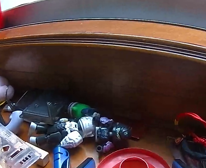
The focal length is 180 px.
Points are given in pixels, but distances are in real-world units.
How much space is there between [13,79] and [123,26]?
20.6 centimetres

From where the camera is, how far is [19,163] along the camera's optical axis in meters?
0.137

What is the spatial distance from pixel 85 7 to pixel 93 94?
0.202 metres

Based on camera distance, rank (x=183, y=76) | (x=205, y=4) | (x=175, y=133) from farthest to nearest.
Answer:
(x=205, y=4), (x=175, y=133), (x=183, y=76)

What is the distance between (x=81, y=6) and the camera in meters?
0.340

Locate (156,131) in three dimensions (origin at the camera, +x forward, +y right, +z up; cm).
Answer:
(19.3, 6.0, -5.2)

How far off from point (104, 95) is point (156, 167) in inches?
4.37

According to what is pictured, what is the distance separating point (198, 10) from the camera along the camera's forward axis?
0.243 meters

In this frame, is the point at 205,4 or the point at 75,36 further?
the point at 205,4

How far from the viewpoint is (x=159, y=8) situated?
27.5cm

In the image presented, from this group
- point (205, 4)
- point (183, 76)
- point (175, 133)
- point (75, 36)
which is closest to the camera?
point (183, 76)

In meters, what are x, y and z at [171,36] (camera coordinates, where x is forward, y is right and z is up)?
(0.178, 0.070, 0.052)

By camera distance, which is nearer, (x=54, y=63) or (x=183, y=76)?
(x=183, y=76)

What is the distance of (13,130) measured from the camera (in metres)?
0.197

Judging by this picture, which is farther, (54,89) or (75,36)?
(54,89)

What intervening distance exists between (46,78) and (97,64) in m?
0.090

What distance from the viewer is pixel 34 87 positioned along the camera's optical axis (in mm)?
274

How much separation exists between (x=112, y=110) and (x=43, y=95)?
9.8cm

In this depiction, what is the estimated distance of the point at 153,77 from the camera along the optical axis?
0.574 ft

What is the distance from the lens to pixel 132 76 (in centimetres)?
18.6

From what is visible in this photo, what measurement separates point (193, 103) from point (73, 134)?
0.126 meters

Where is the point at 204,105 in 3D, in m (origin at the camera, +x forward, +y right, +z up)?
(0.159, 0.100, -0.019)

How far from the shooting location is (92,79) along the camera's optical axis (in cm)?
21.3
